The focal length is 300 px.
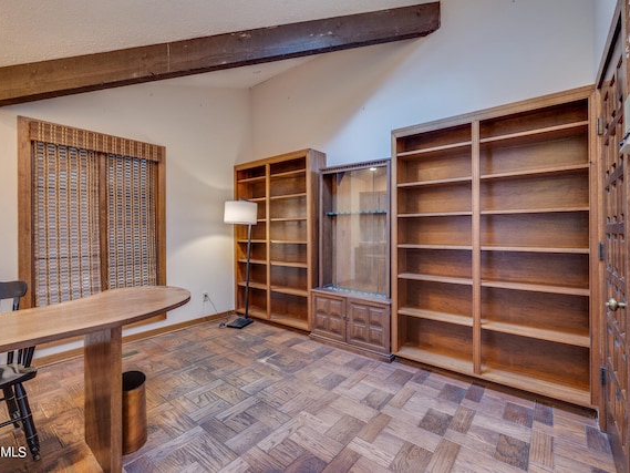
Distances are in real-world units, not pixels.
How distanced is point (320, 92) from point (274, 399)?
353 cm

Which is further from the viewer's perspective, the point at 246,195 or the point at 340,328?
the point at 246,195

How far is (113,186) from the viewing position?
354 centimetres

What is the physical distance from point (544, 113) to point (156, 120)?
4085 millimetres

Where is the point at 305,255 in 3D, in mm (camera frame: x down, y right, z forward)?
(254, -126, 4072)

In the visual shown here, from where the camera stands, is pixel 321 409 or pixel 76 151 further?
pixel 76 151

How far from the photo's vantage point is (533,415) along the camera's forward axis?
81.1 inches

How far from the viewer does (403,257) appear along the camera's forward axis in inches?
119

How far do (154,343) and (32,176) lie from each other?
2.08 m

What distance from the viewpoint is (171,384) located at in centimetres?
259

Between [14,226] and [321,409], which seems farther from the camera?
[14,226]

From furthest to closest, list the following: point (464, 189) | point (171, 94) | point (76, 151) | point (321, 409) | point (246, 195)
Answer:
point (246, 195) → point (171, 94) → point (76, 151) → point (464, 189) → point (321, 409)

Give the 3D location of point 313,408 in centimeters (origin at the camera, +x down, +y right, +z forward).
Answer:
(125, 0, 220)

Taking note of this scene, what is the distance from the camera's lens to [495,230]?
256 cm

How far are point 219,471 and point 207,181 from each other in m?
3.50

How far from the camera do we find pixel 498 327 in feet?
7.84

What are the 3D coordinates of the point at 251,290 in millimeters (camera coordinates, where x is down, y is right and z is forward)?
(836, -962, 4675)

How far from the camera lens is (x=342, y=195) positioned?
3.61 metres

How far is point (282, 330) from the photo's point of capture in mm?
3897

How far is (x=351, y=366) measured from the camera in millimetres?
2876

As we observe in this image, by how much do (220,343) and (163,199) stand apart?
192 cm

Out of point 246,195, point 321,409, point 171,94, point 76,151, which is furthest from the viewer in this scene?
point 246,195

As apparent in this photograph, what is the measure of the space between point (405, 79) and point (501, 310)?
2442 mm
